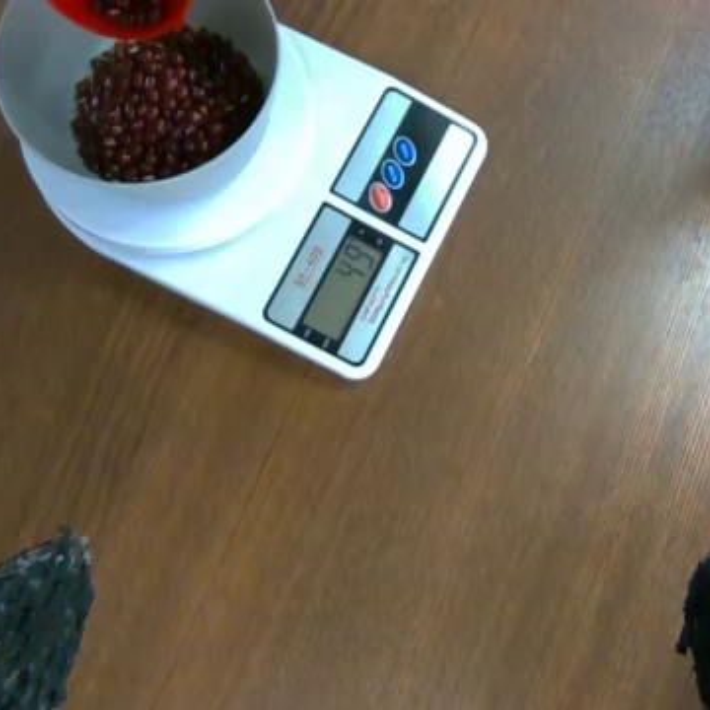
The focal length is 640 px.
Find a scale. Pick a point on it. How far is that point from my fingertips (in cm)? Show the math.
Where the fingertips would meet: pixel (392, 583), depth ≈ 9.5 cm
Scale: pixel (300, 253), depth ≈ 32.1 cm
Ahead = object depth − fingertip depth = 32.1 − 9.5 = 22.6 cm
Right of the fingertips ≈ -4.8 cm
Down from the fingertips ≈ -8.5 cm
Total distance = √(ahead² + right² + down²) = √(22.6² + (-4.8)² + (-8.5)²) = 24.6 cm
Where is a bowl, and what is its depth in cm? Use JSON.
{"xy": [46, 50], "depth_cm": 28.8}
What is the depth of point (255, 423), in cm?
32.8
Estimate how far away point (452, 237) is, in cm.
35.0
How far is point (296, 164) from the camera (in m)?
0.318
